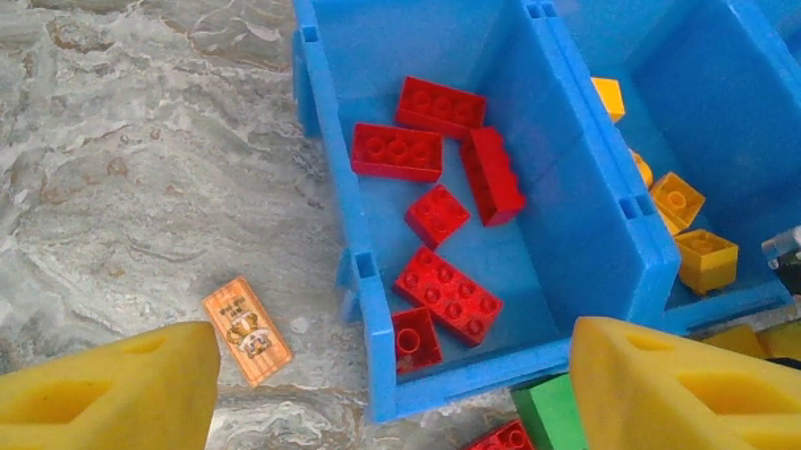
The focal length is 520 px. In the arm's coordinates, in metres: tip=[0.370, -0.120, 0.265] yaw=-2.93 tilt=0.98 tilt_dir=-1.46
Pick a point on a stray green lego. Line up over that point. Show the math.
Stray green lego: pixel (546, 407)
Spot straight below the gripper: (327, 420)
Error right in the image ≈ 0.123 m
Error up in the image ≈ 0.007 m
Image right, in the arm's axes = (cos(yaw), sin(yaw)) = (cos(-2.93), sin(-2.93)) = (-0.978, -0.210)
Image up, in the arm's axes = (-sin(yaw), cos(yaw)) = (0.210, -0.978)
Move = error right · image right + error up · image up = 0.123 · (-0.978, -0.210) + 0.007 · (0.210, -0.978) = (-0.119, -0.033) m
Goal = tip + move = (0.370, -0.120) + (-0.119, -0.033) = (0.251, -0.153) m
Distance to move = √((-0.119)² + (-0.033)²) = 0.123 m
Lined up to begin with (within 0.02 m)? 0.123 ≥ 0.02, so no
